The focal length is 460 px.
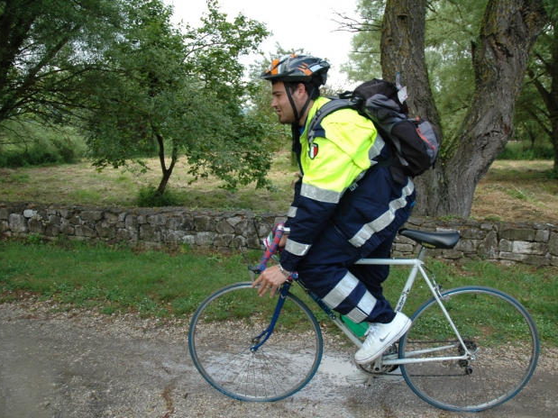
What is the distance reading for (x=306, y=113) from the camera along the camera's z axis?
2.93m

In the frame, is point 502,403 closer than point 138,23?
Yes

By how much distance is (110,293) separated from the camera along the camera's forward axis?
528 cm

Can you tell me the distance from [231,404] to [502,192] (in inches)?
601

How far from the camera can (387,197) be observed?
2802 mm

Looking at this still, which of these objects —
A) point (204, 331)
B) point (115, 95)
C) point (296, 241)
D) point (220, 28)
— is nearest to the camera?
point (296, 241)

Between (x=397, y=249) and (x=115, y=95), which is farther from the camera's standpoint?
(x=115, y=95)

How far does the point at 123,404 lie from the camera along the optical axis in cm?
331

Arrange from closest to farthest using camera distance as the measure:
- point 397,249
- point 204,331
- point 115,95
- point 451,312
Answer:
point 451,312, point 204,331, point 397,249, point 115,95

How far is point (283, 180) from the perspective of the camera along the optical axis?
18749 millimetres

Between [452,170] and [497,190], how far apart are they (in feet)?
32.6

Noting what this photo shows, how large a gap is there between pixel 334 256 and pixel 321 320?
186cm

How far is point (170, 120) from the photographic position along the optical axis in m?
9.11

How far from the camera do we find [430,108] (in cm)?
762

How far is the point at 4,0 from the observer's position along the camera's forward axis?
301 inches

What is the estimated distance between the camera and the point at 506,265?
20.5ft

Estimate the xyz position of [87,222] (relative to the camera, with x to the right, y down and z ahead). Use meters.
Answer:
(-3.08, 0.21, 7.38)

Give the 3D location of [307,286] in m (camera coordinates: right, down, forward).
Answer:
(0.19, 0.52, 3.01)

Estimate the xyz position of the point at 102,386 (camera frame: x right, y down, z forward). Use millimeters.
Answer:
(-1363, 1374, 3527)

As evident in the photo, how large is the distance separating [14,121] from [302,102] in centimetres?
986

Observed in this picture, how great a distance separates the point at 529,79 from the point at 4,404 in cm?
2070

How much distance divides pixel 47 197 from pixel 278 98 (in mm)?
13038

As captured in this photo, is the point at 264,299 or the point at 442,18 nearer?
the point at 264,299
